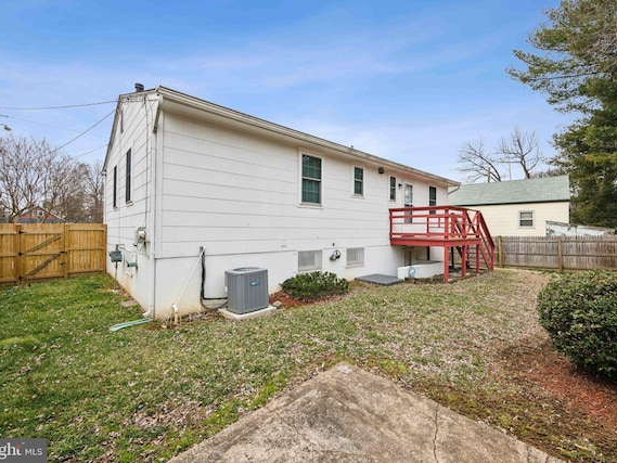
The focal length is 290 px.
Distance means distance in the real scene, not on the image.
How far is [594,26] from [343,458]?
12.3 m

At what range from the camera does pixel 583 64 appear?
11.1 meters

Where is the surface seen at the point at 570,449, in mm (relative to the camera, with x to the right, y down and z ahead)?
(1877, 1556, 1972)

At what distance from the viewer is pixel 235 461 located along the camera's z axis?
1.91 metres

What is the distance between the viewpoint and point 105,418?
2528 mm

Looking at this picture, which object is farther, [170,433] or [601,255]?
[601,255]

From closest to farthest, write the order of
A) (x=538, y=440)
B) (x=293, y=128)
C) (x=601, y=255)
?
(x=538, y=440) < (x=293, y=128) < (x=601, y=255)

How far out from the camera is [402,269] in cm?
934

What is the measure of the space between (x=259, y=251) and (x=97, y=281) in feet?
18.0

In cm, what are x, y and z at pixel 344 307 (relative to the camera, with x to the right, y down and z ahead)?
(73, 152, 570)

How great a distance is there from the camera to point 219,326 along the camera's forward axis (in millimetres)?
4830

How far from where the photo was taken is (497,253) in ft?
44.5

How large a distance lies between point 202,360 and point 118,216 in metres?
7.00

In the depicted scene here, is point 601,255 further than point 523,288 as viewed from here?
Yes

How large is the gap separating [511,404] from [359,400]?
1381mm

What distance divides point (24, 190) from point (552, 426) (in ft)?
73.3

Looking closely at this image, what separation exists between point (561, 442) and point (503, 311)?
13.3 feet

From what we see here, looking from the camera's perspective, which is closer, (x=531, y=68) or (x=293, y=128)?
(x=293, y=128)

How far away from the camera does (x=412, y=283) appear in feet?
28.7

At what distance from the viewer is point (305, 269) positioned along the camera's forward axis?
7743 mm

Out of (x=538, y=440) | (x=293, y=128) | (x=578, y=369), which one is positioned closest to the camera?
(x=538, y=440)

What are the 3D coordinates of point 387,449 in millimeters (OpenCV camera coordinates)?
(562, 1536, 1997)

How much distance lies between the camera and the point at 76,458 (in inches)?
83.2
